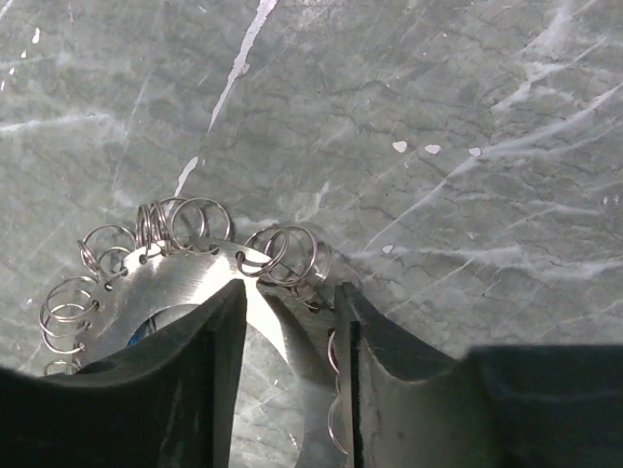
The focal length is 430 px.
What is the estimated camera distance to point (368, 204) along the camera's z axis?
0.150 meters

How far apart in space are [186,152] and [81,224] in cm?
6.5

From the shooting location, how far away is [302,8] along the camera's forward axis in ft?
0.496

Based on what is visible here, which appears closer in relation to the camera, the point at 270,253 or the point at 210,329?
the point at 210,329

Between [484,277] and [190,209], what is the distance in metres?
0.114

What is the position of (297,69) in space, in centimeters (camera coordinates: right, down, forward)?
(-0.5, -5.9, 15.4)

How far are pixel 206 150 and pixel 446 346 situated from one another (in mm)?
116

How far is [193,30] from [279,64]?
0.130 feet

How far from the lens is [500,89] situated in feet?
0.438

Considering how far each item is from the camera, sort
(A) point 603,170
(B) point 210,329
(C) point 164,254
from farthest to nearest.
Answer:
(C) point 164,254 → (A) point 603,170 → (B) point 210,329

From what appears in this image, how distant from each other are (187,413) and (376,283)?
3.55 inches

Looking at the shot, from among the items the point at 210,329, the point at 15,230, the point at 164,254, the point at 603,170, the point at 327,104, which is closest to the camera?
the point at 210,329

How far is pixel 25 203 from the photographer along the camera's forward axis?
20.2cm

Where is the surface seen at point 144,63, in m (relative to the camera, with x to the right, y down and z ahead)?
(-0.069, -0.071, 0.174)

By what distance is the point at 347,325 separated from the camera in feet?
0.350

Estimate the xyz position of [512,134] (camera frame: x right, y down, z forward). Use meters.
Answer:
(0.063, -0.031, 0.134)

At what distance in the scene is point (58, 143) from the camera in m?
0.192

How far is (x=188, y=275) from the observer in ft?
0.577

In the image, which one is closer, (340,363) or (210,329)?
(210,329)

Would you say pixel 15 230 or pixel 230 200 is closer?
pixel 230 200

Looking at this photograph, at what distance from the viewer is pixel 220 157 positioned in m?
0.167

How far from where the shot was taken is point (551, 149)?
13.1cm

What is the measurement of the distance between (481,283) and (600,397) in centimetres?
11.4
